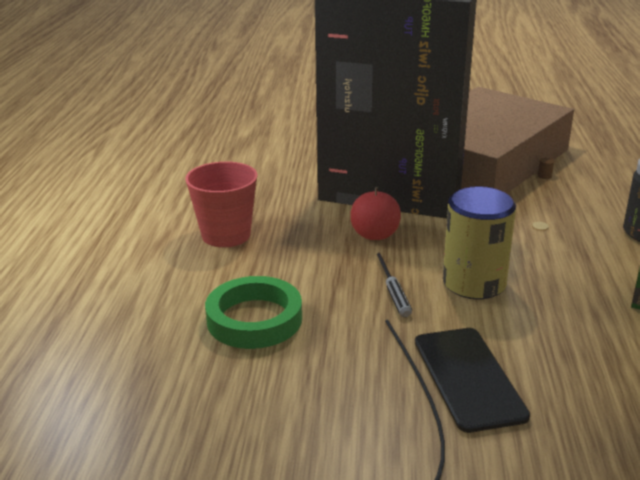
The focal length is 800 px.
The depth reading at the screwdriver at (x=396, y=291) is 907 millimetres.
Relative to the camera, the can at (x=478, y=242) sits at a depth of 875 millimetres.
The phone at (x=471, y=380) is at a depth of 781 millimetres.
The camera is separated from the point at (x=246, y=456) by 708 millimetres.
